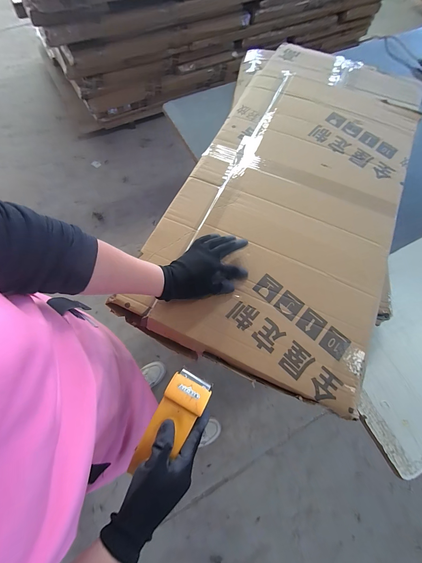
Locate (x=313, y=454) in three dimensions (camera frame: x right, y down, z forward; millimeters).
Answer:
(446, 753, 1051)

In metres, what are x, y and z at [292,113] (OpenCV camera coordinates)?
(0.212, -0.437, 0.626)

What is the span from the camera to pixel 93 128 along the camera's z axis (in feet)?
5.332

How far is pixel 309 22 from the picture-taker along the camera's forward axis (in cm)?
192.5

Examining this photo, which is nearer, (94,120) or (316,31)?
(94,120)

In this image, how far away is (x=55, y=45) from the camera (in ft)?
4.012

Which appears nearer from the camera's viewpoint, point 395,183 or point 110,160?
point 395,183

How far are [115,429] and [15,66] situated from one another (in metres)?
2.685

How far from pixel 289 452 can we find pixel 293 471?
65 millimetres

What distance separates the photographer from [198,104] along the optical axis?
0.866 m

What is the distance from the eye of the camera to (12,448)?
16.1 cm

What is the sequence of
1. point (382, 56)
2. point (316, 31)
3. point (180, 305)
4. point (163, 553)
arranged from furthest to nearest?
point (316, 31)
point (382, 56)
point (163, 553)
point (180, 305)

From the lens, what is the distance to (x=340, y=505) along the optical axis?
96.4 cm

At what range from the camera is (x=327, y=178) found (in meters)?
0.545

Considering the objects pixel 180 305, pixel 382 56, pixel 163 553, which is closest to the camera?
pixel 180 305

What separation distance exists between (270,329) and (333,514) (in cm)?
107.1

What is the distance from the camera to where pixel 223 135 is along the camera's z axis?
1.962 feet

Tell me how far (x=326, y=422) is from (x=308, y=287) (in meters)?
0.951

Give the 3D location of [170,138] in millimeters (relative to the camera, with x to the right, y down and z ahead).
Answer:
(-276, -982, 1665)

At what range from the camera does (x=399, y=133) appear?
60.4cm

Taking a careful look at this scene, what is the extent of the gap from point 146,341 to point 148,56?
1674 millimetres

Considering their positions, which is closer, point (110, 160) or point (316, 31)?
point (110, 160)

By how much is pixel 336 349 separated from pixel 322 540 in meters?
1.060
